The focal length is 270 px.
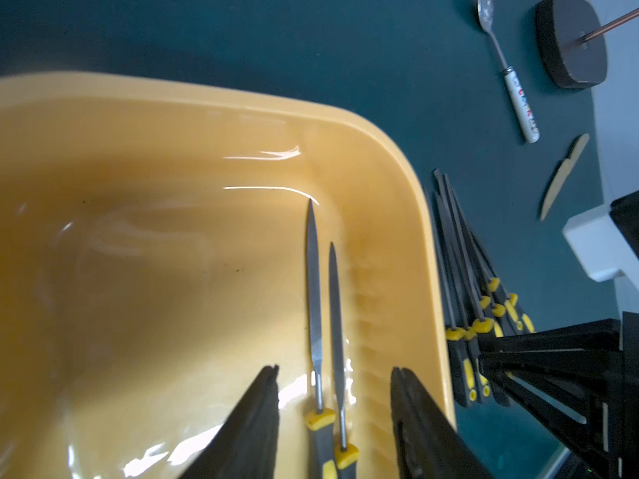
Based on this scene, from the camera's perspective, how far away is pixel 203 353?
0.133 metres

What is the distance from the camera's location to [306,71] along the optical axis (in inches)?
6.76

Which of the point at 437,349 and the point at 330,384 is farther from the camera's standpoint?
the point at 330,384

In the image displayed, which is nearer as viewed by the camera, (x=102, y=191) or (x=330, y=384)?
(x=102, y=191)

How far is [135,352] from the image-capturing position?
12.1 cm

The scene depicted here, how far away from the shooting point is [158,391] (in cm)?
12.4

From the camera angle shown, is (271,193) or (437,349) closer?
(437,349)

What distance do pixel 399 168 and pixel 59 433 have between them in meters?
0.163

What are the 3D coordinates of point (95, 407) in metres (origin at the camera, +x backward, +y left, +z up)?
(-0.114, 0.088, -0.062)

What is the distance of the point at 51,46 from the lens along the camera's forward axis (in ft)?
0.383

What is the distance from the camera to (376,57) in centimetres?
19.9

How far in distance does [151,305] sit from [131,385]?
0.100 ft

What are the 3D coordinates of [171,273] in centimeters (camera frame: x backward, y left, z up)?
(-12.8, 6.7, -1.4)

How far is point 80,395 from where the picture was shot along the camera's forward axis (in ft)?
0.369

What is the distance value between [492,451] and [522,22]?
1.486 feet

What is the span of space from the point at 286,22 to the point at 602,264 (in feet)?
0.744

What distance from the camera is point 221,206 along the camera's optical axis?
139 mm
